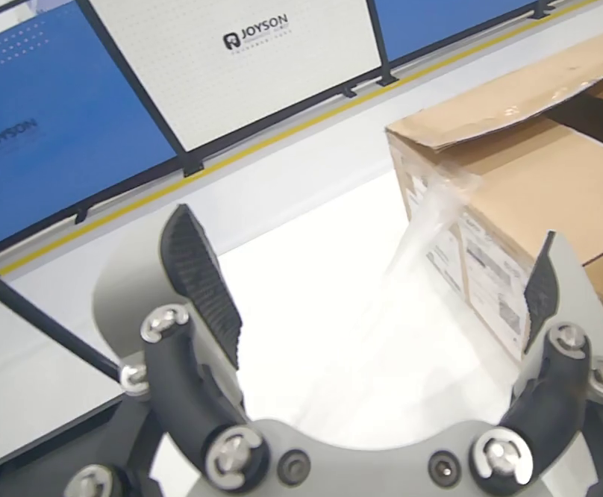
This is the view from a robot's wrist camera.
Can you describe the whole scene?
A gripper with two grey fingers and dark ridged pads reaches over a bright white surface. On the right is an open cardboard box with printed labels and some clear plastic or tape at its near corner. Blue and white panels with JOYSON lettering stand in the background, with a yellow line running along below them.
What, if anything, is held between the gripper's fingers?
Nothing; it's open and empty
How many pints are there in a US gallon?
There are eight pints in a US gallon.
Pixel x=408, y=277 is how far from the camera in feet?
1.4
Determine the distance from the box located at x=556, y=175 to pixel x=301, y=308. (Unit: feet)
1.0
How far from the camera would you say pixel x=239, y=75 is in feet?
7.2
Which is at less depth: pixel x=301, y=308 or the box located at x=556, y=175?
box located at x=556, y=175
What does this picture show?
An open robotic gripper is seen from its wrist camera above a white surface, with an open cardboard box to the right and branded panels behind.
